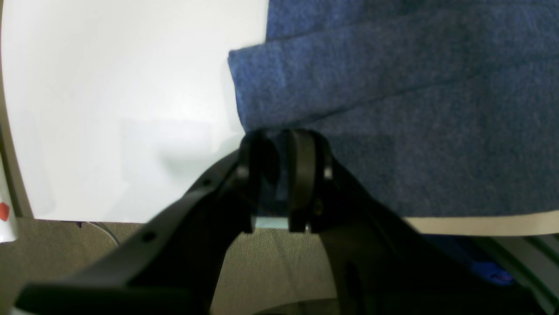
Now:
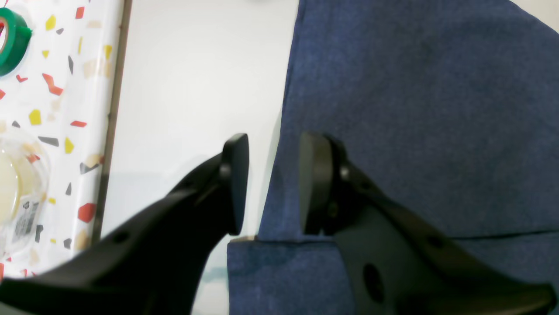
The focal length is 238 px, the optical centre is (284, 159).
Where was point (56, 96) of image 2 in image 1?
out of view
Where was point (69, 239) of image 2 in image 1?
out of view
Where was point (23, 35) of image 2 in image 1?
out of view
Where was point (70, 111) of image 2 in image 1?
out of view
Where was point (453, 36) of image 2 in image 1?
out of view
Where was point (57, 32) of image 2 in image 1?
out of view
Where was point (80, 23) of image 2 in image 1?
out of view
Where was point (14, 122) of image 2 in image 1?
out of view
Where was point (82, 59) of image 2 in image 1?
out of view
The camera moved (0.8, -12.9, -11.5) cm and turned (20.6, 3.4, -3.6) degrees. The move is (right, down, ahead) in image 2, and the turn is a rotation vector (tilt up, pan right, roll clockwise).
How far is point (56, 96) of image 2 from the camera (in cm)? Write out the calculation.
Match in image 1: out of view, so can't triangulate
Depth by eye ≈ 16.2 cm
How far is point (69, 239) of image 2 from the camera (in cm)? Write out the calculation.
Match in image 1: out of view, so can't triangulate
Depth by eye ≈ 16.6 cm
